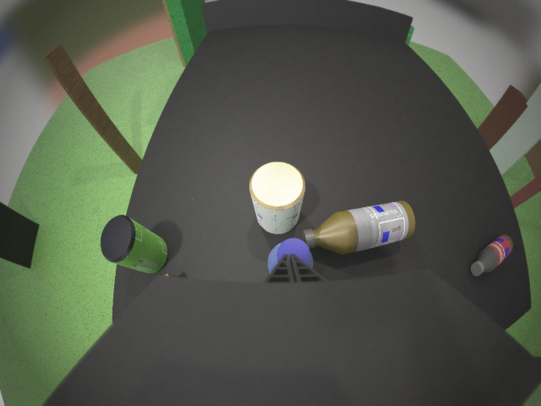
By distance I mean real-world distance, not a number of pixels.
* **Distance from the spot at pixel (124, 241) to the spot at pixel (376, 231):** 365 mm
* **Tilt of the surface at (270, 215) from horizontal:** 90°
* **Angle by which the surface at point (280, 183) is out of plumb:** 90°
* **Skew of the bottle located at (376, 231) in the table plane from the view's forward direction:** 86°
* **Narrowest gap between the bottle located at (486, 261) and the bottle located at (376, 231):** 191 mm
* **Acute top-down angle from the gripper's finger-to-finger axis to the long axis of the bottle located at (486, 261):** 13°
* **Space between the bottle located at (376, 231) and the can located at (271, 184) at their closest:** 19 mm
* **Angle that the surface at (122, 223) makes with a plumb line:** 90°
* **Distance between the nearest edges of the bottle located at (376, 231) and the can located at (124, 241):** 239 mm
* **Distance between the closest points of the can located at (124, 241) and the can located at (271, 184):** 174 mm
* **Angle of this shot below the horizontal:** 65°
